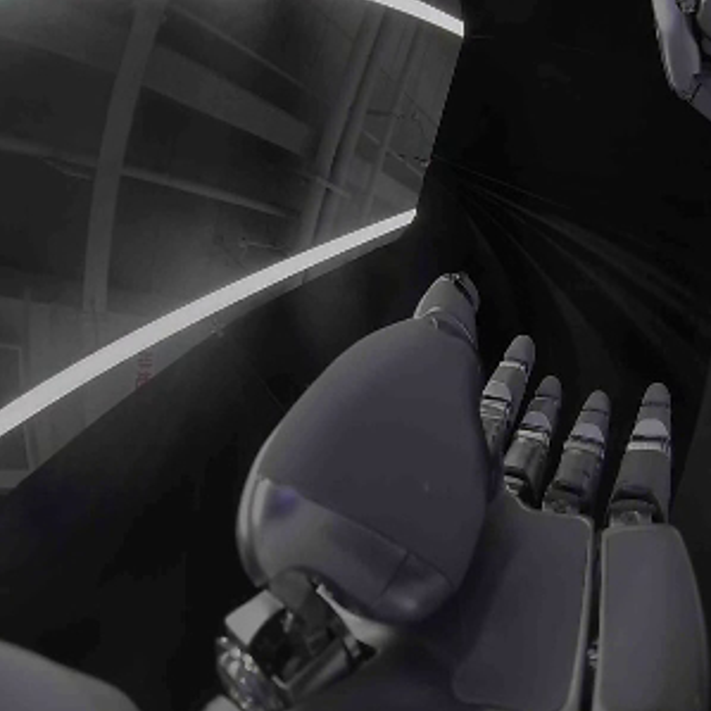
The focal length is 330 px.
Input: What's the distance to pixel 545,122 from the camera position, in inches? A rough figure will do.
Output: 38 in
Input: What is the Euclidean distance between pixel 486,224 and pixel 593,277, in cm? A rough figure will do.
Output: 45 cm
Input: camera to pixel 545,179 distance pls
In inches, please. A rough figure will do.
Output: 39 in
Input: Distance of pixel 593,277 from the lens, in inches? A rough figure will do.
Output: 32 in
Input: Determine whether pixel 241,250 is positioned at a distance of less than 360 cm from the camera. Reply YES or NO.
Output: YES
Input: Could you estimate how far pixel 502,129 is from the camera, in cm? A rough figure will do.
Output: 110 cm
